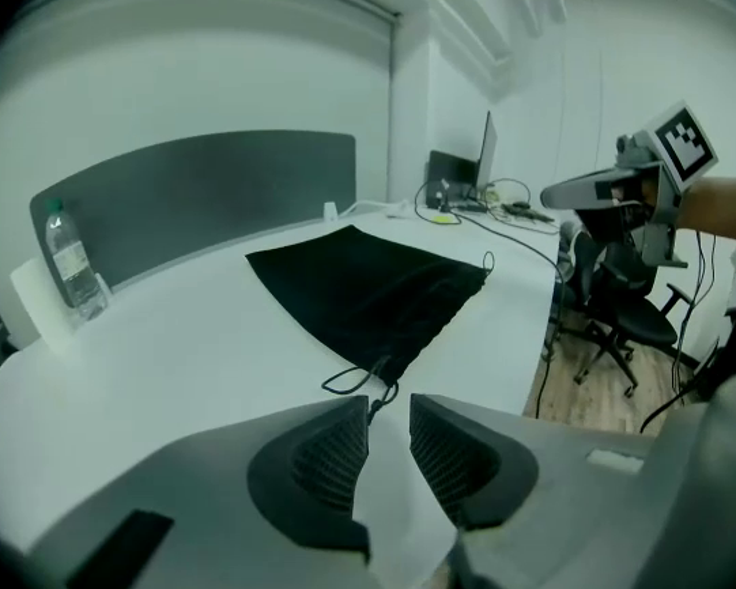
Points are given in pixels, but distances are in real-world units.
| Euclidean distance point (222, 166) to point (472, 127) | 1413 millimetres |
| farther one between point (472, 127) and point (446, 119) | point (472, 127) |
| depth order point (565, 339) vs point (387, 244) - farther | point (565, 339) |
| distance point (565, 339) to point (446, 119) | 1657 millimetres |
